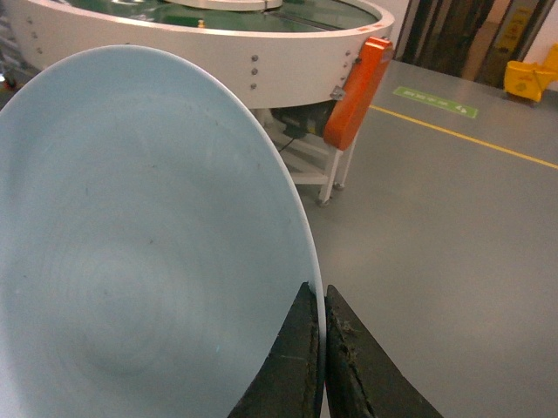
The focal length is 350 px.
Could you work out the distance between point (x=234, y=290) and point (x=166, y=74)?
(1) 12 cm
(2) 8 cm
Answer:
2
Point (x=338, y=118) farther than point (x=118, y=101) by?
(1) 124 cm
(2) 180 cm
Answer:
1
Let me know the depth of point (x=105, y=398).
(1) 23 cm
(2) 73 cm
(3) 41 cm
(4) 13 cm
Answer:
4
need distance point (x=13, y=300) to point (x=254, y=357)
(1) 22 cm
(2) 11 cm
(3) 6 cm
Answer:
2
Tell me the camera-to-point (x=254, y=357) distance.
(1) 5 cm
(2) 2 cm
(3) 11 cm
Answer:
3
